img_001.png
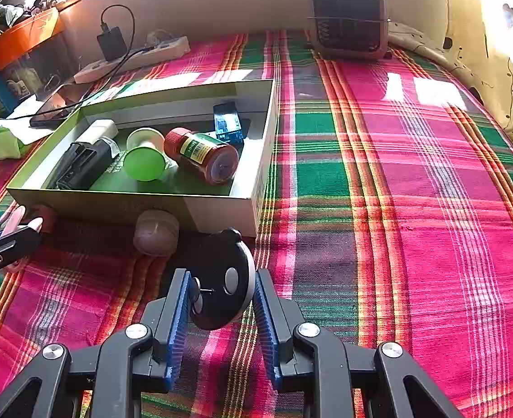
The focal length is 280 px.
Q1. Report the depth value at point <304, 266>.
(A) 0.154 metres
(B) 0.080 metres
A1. A

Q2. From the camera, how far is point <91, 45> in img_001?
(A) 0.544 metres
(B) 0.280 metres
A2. A

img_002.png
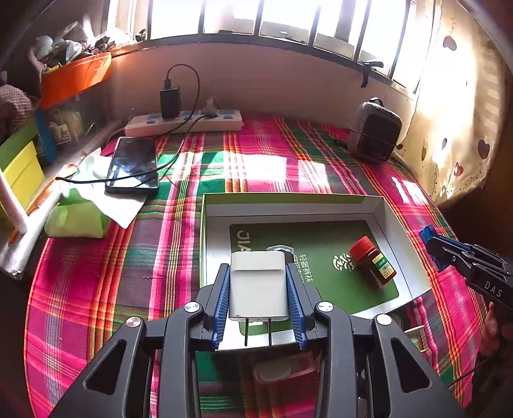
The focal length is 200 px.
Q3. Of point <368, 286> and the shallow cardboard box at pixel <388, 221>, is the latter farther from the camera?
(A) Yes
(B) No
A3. A

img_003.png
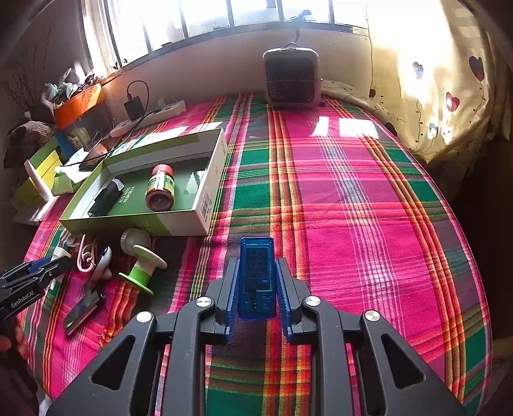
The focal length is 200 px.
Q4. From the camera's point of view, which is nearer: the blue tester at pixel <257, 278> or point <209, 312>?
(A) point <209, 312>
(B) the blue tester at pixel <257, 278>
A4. A

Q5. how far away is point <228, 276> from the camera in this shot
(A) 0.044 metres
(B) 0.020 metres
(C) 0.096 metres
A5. C

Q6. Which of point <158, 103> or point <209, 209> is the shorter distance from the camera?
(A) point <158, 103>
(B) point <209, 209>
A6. B

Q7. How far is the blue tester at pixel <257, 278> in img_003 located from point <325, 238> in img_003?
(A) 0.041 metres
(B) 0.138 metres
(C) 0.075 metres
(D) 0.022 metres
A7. C

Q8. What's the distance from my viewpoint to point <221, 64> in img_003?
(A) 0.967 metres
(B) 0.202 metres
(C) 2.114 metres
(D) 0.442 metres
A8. D

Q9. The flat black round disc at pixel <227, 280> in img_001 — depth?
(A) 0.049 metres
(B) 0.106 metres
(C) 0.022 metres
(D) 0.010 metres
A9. B

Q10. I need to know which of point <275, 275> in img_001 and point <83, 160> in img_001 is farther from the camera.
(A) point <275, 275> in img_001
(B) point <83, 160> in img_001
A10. B

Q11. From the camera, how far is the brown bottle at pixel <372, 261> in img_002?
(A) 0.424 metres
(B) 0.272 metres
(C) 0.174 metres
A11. C

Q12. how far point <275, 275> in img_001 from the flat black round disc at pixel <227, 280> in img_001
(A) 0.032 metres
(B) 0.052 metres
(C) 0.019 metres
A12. B

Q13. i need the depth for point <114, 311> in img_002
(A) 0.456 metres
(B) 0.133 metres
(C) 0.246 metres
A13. B

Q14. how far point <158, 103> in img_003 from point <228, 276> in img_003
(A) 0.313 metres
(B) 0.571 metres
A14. B

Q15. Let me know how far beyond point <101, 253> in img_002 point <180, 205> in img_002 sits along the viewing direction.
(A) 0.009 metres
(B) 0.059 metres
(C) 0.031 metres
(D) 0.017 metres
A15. B

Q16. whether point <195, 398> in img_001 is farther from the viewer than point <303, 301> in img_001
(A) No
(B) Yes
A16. A

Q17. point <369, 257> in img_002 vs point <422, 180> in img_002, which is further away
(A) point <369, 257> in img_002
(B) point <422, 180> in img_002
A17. B

